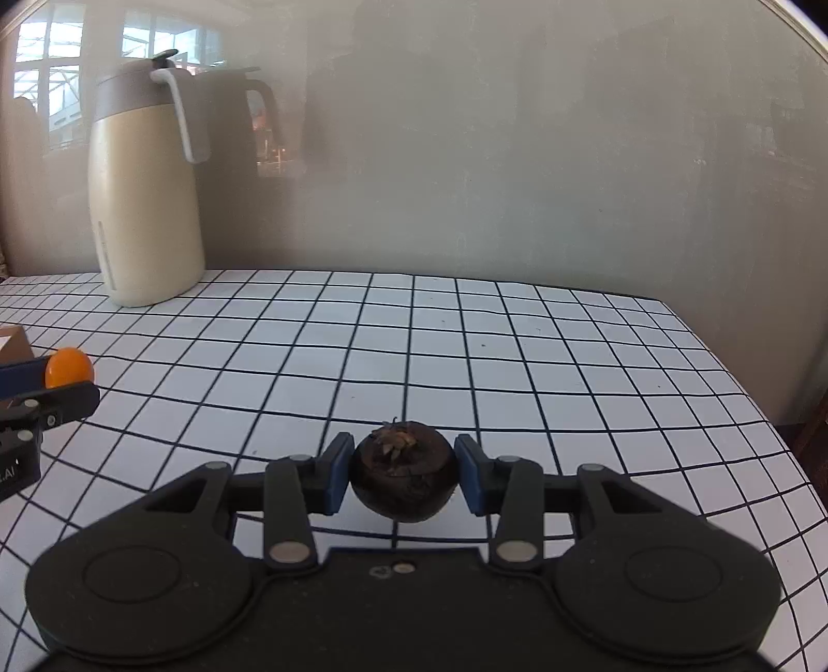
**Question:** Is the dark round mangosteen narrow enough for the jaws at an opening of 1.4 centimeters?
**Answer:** No

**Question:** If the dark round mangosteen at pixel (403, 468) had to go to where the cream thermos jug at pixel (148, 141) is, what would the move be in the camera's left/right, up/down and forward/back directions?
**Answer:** Left 25.6 centimeters / up 24.8 centimeters / forward 16.1 centimeters

